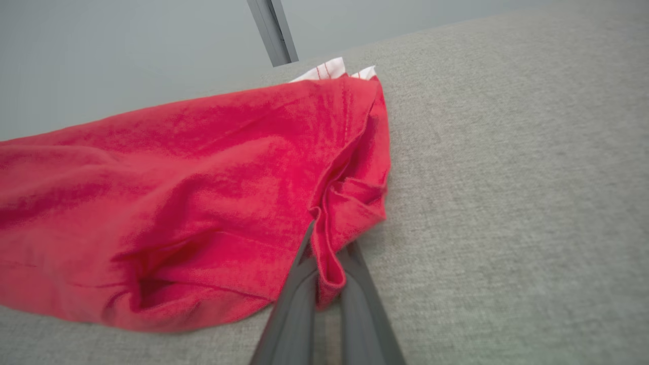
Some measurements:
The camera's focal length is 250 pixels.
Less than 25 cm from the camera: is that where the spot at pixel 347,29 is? no
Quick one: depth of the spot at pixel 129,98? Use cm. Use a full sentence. Relative to the camera, the spot at pixel 129,98 sits at a depth of 65.5 cm.
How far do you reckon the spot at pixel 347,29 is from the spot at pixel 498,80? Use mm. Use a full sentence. The spot at pixel 347,29 and the spot at pixel 498,80 sit about 491 mm from each other.
